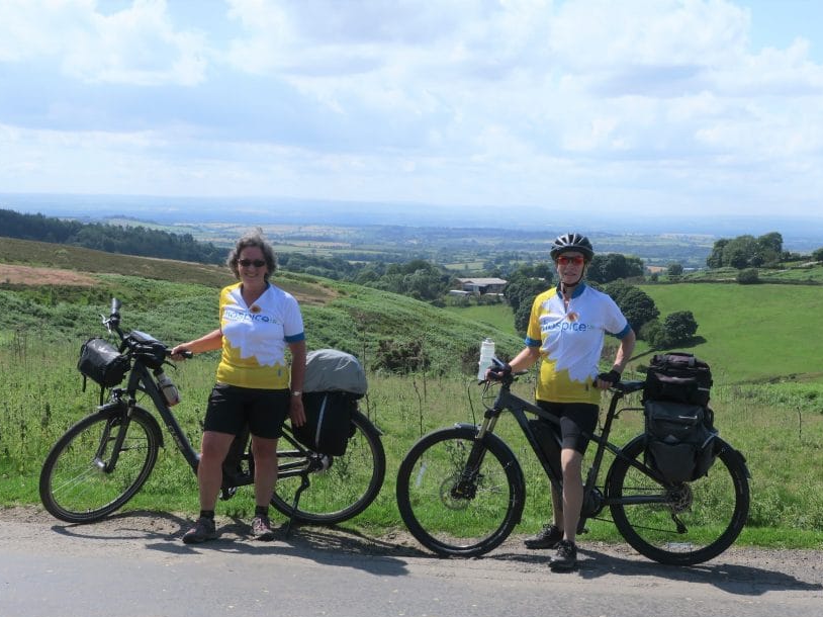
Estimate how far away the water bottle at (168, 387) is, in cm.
618.0
